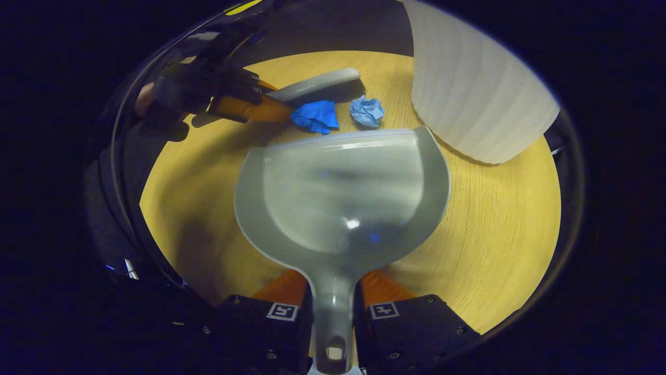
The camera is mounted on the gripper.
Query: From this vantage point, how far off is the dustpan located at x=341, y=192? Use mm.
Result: It's roughly 165 mm from the lens.
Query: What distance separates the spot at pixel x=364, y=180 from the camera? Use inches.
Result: Depth: 6.4 in.
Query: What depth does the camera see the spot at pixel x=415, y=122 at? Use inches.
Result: 7.4 in.
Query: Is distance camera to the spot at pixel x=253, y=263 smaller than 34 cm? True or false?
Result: true
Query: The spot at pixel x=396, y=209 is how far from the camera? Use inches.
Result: The depth is 5.9 in.
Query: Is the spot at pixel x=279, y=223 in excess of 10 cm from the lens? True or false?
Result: true
